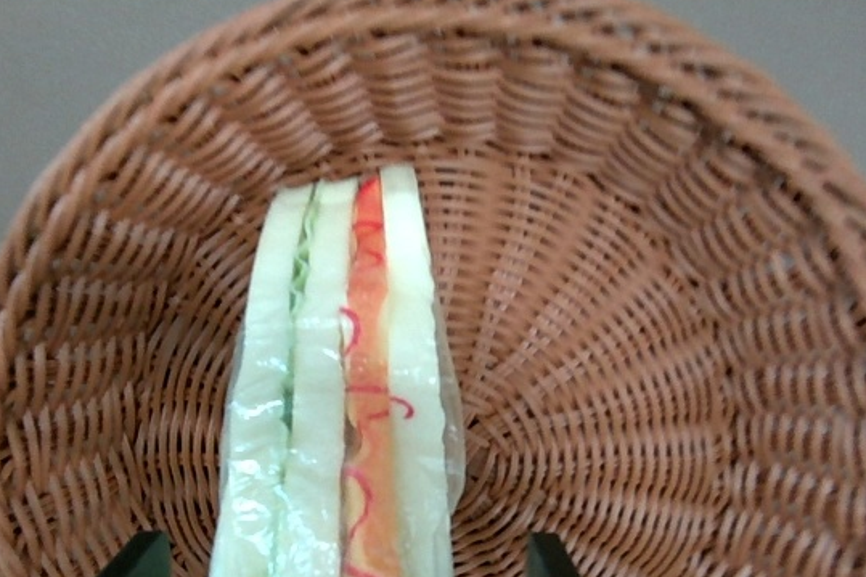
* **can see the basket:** yes
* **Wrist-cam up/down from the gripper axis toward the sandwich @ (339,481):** up
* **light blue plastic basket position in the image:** not in view
